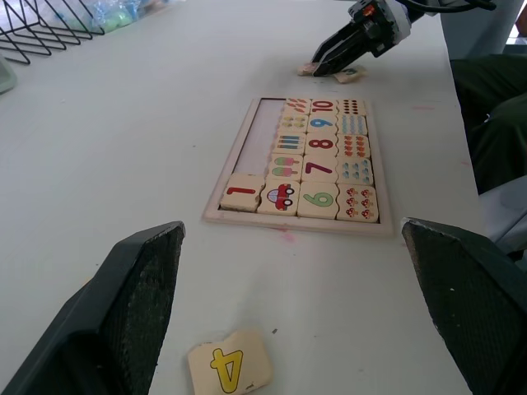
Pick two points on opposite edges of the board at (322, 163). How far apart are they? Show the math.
Real size ≈ 12.9 cm
Edge pixels: (227, 157), (383, 168)
Apparent size = √((383 − 227)² + (168 − 157)²) = 156 px
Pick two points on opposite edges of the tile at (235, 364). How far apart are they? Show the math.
Real size ≈ 3.6 cm
Edge pixels: (191, 379), (266, 354)
Apparent size = √((266 − 191)² + (379 − 354)²) = 79 px
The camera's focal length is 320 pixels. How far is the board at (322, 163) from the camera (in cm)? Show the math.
Depth = focal length × real size / apparent size = 320 × 12.9 / 156 = 26.5 cm
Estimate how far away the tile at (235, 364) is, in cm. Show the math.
Depth = focal length × real size / apparent size = 320 × 3.6 / 79 = 14.6 cm
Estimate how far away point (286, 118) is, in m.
0.323
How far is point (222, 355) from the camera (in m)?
0.153
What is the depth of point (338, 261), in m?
0.198
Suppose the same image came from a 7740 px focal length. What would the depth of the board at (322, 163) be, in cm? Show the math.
Depth = focal length × real size / apparent size = 7740 × 12.9 / 156 = 640.0 cm
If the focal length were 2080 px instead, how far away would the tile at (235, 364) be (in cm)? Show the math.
Depth = focal length × real size / apparent size = 2080 × 3.6 / 79 = 94.8 cm
